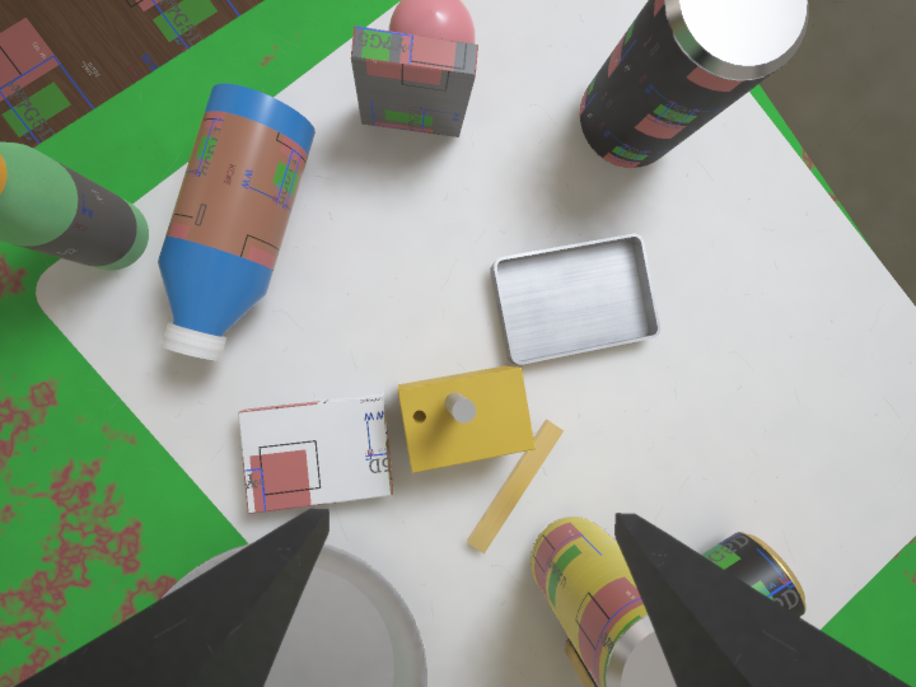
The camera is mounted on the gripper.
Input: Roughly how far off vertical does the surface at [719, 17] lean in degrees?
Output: ~90 degrees
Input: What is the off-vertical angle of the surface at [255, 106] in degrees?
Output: ~82 degrees
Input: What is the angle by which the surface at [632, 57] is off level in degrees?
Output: ~90 degrees
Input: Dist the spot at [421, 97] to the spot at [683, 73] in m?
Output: ~0.131 m
